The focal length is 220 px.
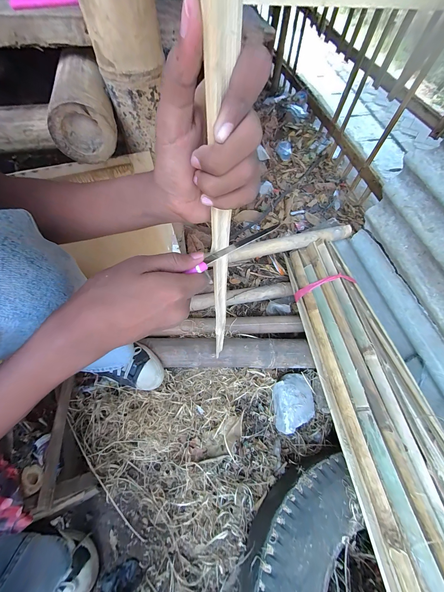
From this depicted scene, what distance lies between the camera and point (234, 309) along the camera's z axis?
0.741m

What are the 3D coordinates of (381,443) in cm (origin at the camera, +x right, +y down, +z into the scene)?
(29.4, 27.1, 40.9)

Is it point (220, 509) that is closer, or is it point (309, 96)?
point (220, 509)

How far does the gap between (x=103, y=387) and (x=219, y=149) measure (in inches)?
25.62

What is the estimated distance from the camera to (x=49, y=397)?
612 millimetres

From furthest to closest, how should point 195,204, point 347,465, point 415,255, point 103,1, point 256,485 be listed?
point 415,255 > point 256,485 > point 347,465 > point 103,1 > point 195,204

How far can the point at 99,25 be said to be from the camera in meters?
0.246

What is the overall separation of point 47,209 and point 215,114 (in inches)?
9.22

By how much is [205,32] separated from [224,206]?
0.290ft

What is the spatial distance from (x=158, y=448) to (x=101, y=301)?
0.494 meters

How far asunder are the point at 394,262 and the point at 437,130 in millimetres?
452

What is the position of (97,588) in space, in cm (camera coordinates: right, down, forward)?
(-26.0, 61.0, 46.4)

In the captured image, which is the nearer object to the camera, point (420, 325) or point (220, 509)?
point (220, 509)

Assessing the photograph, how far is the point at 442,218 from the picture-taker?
512 mm

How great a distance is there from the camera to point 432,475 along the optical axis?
366 mm

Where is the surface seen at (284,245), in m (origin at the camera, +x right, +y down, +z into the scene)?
(0.198, -0.160, 0.702)

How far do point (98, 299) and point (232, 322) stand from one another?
0.509 m

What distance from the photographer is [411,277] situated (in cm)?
57.3

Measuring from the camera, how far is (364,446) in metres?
0.424

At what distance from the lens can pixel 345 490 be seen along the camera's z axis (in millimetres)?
424

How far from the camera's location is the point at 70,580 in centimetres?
43.8

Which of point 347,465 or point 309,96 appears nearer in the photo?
point 347,465

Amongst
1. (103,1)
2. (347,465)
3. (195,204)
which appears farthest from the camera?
(347,465)
